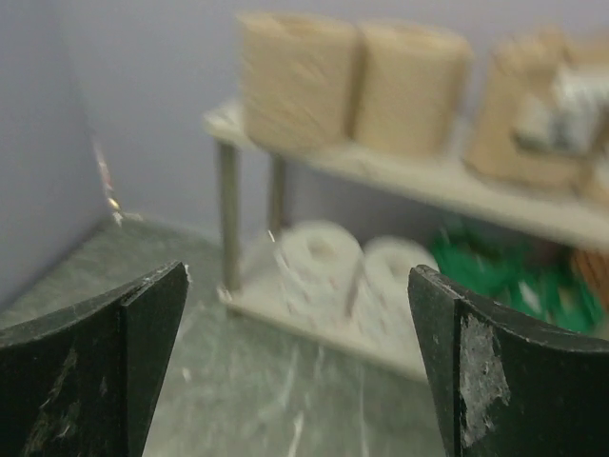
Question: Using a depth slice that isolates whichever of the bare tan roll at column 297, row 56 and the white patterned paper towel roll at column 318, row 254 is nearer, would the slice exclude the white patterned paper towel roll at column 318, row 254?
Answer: yes

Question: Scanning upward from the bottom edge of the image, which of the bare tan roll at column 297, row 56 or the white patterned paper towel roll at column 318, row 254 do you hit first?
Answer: the white patterned paper towel roll

